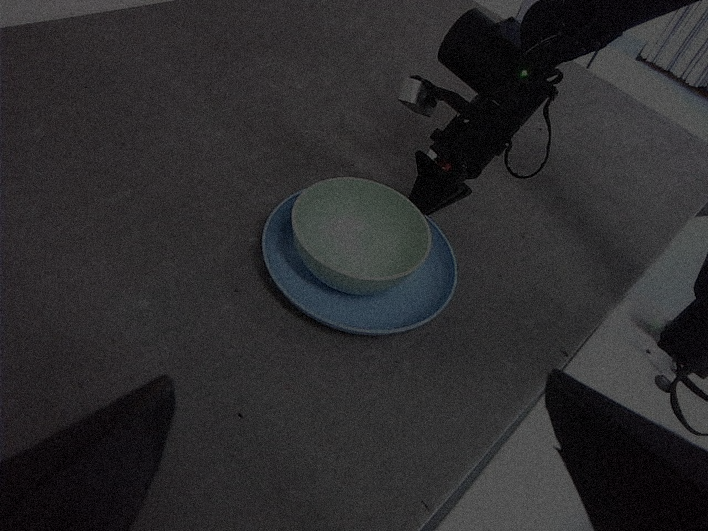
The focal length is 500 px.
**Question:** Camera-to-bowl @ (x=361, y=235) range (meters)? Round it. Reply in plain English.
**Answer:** I'd say 0.55 m.

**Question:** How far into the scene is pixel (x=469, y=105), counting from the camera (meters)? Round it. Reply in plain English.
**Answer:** It's roughly 0.50 m from the lens.

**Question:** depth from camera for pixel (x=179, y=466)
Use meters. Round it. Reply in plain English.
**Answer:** That's 0.36 m.

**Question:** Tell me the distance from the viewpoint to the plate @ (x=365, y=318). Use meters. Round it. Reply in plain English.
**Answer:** Roughly 0.47 m.

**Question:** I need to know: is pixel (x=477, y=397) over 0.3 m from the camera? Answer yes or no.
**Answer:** Yes.

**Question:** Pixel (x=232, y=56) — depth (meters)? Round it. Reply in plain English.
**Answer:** Pixel (x=232, y=56) sits about 0.73 m away.

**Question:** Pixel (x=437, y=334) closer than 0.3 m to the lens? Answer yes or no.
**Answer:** No.

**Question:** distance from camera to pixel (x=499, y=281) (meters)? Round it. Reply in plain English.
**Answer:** That's 0.55 m.

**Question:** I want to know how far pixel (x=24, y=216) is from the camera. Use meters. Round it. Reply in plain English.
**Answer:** The camera is 0.48 m from pixel (x=24, y=216).

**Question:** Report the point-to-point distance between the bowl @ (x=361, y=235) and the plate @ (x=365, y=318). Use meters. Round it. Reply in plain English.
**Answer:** 0.11 m or so.

